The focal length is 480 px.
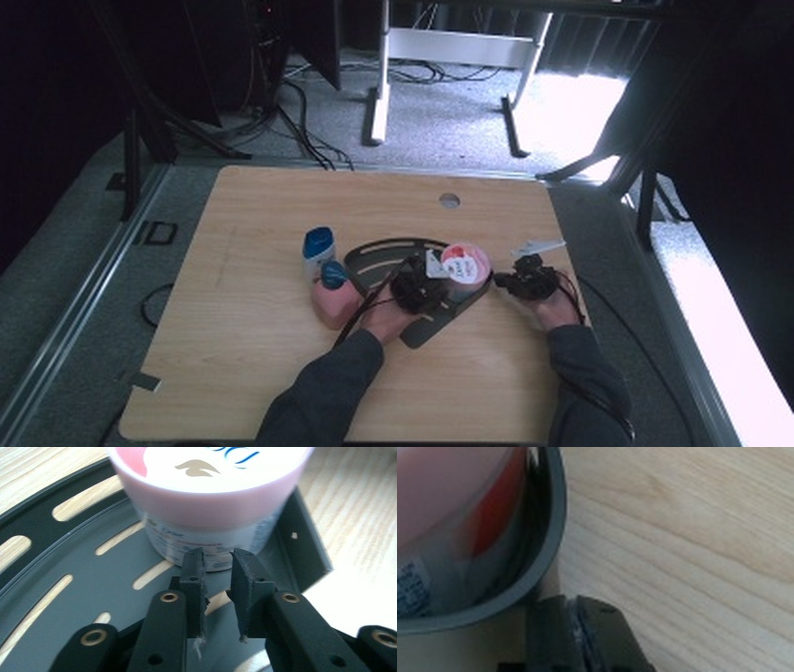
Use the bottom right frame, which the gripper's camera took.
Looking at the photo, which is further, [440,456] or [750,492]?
[750,492]

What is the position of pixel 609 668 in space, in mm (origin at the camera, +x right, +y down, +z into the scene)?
(2, 17, 76)

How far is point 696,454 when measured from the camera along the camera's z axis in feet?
0.528

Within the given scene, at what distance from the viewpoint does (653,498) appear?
0.152 metres

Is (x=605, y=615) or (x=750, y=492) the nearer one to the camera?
(x=605, y=615)

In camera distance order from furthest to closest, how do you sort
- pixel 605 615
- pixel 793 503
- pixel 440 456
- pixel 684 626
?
pixel 793 503, pixel 684 626, pixel 605 615, pixel 440 456

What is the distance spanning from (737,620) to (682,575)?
0.019 meters

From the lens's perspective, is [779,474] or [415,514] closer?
[415,514]

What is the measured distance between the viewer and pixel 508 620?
7.6 centimetres

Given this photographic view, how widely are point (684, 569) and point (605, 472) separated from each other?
40mm

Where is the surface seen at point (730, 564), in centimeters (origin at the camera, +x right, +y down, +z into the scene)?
(3.7, 0.2, 14.3)

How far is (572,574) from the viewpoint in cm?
13.7

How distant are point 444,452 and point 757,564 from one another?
0.330ft

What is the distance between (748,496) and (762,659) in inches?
2.01

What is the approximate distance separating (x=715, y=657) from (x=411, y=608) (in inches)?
3.12

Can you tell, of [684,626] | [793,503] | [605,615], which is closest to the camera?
[605,615]

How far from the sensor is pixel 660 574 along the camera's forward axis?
0.458 feet

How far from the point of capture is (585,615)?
0.307 feet

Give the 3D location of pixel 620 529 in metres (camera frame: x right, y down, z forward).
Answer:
(0.007, -0.008, 0.146)

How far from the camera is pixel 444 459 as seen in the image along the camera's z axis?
72 mm

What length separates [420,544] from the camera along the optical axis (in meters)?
0.080

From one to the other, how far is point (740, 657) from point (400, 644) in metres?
0.087

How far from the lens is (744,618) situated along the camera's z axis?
135 millimetres
